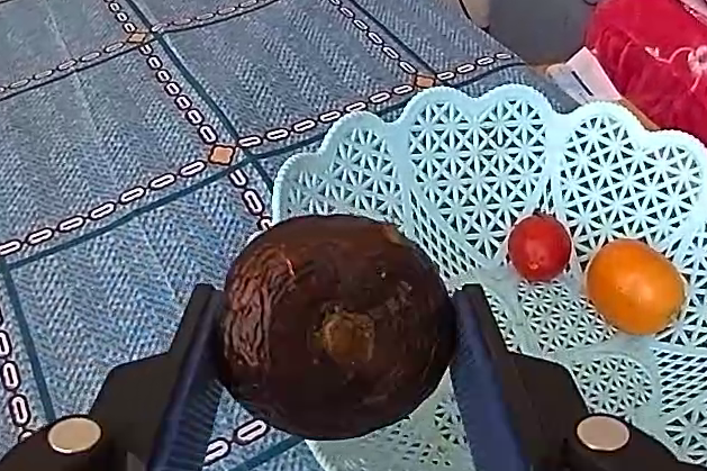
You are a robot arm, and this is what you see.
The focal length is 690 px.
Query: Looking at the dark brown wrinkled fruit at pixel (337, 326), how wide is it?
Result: 1.5 inches.
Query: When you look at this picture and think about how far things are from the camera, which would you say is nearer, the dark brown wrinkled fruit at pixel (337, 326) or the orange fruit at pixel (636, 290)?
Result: The dark brown wrinkled fruit.
